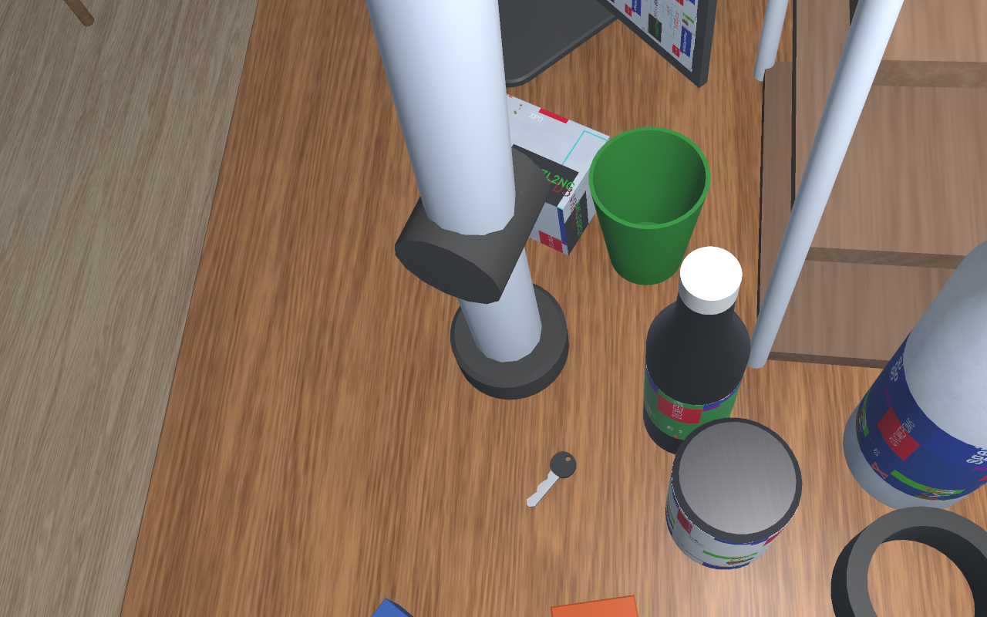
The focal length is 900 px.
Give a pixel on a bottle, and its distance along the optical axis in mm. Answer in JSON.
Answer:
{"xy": [695, 350], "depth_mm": 494}

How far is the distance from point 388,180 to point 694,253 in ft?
1.260

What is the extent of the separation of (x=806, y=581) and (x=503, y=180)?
349 millimetres

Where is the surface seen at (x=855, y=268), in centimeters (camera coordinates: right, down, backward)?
(26.7, -2.9, -66.6)

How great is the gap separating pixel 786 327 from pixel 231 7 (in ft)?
5.619

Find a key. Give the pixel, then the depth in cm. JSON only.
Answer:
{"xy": [554, 475], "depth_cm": 64.7}

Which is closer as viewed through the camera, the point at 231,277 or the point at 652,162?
the point at 652,162

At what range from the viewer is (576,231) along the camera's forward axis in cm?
71.0

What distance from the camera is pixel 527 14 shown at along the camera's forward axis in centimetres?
81.7

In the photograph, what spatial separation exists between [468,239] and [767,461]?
8.59 inches

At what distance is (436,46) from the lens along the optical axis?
0.340 m

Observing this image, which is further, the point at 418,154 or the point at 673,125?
the point at 673,125

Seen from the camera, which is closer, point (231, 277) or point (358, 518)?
point (358, 518)

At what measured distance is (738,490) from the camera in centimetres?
52.0

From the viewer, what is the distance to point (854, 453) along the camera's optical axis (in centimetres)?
60.3

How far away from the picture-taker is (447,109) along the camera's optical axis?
14.84 inches

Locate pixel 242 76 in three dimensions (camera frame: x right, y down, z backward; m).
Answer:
(-0.235, -0.217, -0.846)

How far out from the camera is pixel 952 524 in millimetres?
555

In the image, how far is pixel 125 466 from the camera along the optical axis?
1.586 m
